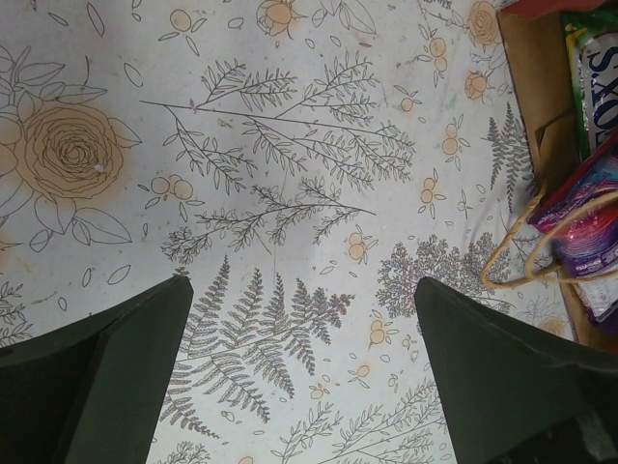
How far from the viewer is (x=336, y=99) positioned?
0.682 feet

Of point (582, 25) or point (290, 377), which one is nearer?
point (290, 377)

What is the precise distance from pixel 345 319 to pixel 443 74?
165mm

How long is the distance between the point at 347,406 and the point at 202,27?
0.230 m

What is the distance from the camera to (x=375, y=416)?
0.252 metres

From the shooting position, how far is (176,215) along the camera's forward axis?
0.182m

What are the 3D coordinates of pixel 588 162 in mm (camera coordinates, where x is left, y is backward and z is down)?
(-198, -265, -53)

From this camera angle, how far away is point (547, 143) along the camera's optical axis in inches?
11.01

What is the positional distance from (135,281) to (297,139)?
10.9 cm

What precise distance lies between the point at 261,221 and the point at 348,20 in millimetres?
120

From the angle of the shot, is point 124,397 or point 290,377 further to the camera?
point 290,377

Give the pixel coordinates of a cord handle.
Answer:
(513, 262)

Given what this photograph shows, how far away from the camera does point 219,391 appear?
0.205 meters

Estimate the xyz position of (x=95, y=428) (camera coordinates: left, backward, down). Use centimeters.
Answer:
(4.9, -8.5, 4.4)

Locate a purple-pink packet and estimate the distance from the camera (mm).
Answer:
[589,223], 263 mm

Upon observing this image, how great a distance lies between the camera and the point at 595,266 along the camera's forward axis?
28.2 centimetres

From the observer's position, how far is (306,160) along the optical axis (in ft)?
0.675

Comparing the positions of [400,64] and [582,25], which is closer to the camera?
[400,64]

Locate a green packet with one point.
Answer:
(600,67)

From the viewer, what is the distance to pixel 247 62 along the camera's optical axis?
186 millimetres
